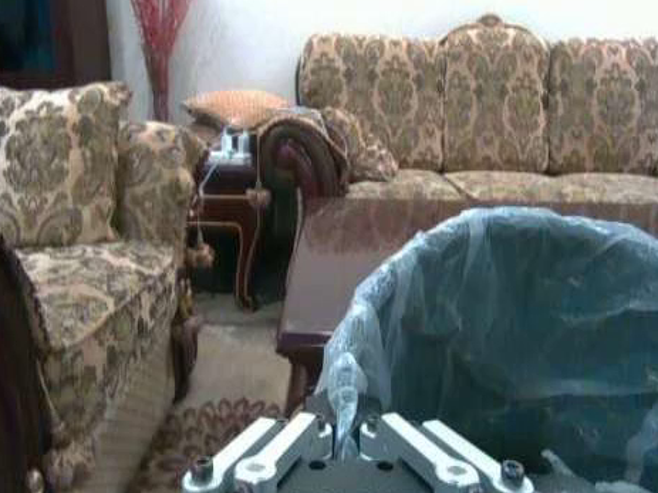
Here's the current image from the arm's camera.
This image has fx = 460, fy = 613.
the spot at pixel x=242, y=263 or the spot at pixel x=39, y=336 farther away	the spot at pixel x=242, y=263
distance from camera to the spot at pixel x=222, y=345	6.1 feet
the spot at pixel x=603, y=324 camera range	0.8 feet
